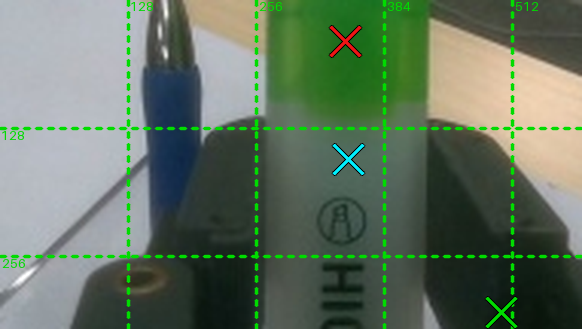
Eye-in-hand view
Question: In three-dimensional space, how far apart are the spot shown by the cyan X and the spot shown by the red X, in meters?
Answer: about 0.014 metres

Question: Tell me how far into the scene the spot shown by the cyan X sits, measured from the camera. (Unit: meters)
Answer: about 0.078 metres

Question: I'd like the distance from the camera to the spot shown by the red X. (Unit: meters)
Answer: about 0.076 metres

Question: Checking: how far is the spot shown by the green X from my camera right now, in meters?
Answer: about 0.072 metres

